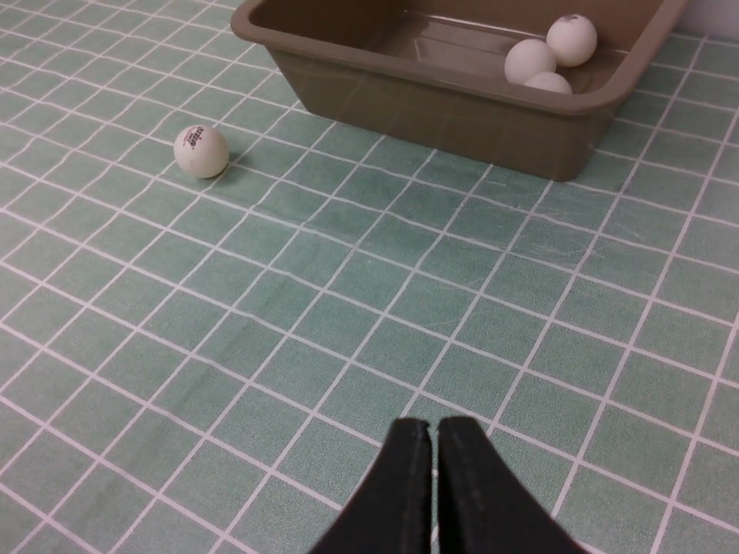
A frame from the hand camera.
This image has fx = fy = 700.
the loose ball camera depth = 21.9 inches
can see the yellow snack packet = false
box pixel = 439,85
